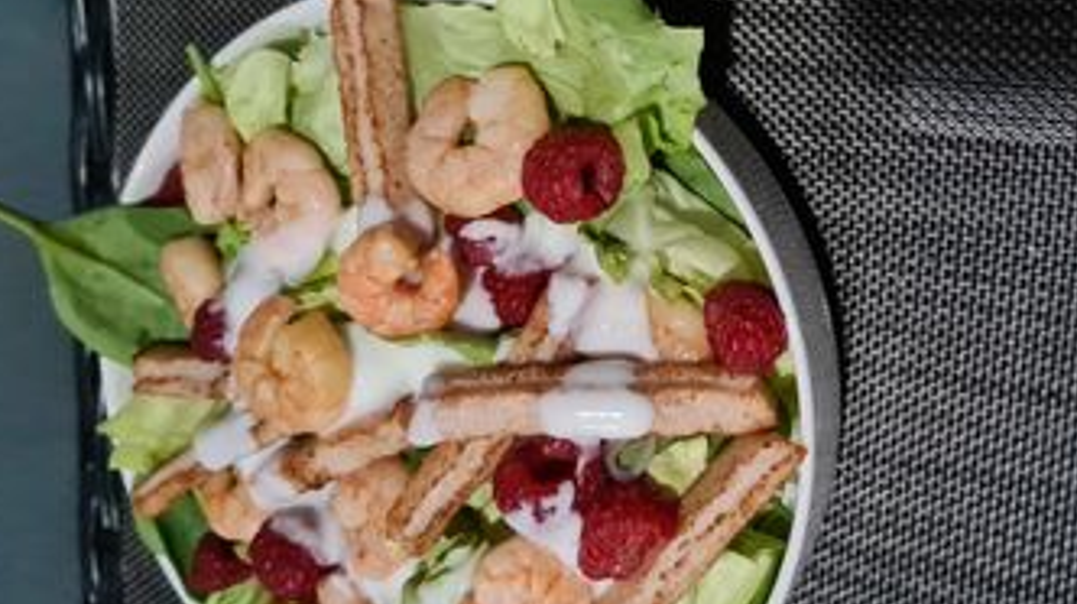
What's the distance from my viewpoint to the red raspberry located at column 624, row 527? Tell me briefly.
Approximately 0.551m.

How far does the green lettuce leaf located at column 595, row 24 sit from the cooked shrimp located at column 478, row 141? Tell me briefly.
About 0.039m apart.

Please report the distance between the lens and the cooked shrimp located at column 478, row 141. Answer in a sentence.
The depth is 0.552m.

distance camera the green lettuce leaf located at column 595, row 24
Tell me briefly.
Around 0.542m.

camera to the spot at pixel column 747, row 488 distance pls
Answer in a sentence.
I'd say 0.544m.

How far is the red raspberry located at column 624, row 527 away from the spot at pixel column 747, row 488? Tell me briefly.
Somewhere around 0.031m.

What's the camera's distance to the spot at pixel column 883, row 410? Tell me briefly.
Maybe 0.589m.

